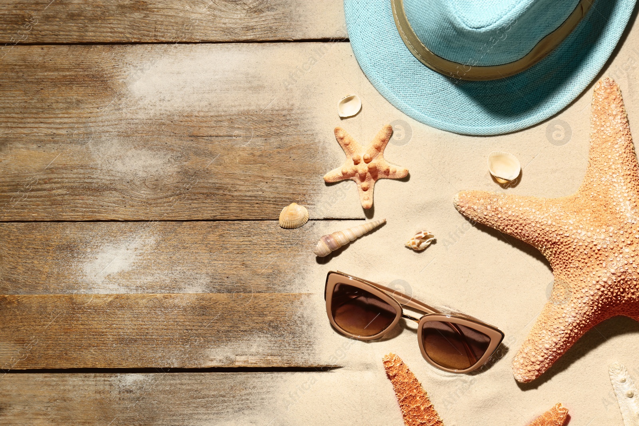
**How far is the sunglasses frame from where the picture was taken? Reply in plain English.**
Relative to the camera, the sunglasses frame sits at a depth of 36.5 cm.

**How far is the brown sunglasses from me, looking through this camera? Reply in plain English.**
Relative to the camera, the brown sunglasses sit at a depth of 36.0 cm.

**what is distance of the starfish arm at (508,214) to the camera
Reply in plain English.**
The starfish arm at (508,214) sits 33.4 cm from the camera.

**Give me the depth of the sunglasses lens at (453,344). Reply in plain English.**
The distance from the camera to the sunglasses lens at (453,344) is 35.5 cm.

**Can you tell how far the spiral conical shell at (343,237) is from the camera? Reply in plain English.**
The depth of the spiral conical shell at (343,237) is 36.3 cm.

**Depth to pixel (207,139), please. Reply in plain English.**
The camera depth at pixel (207,139) is 37.4 cm.

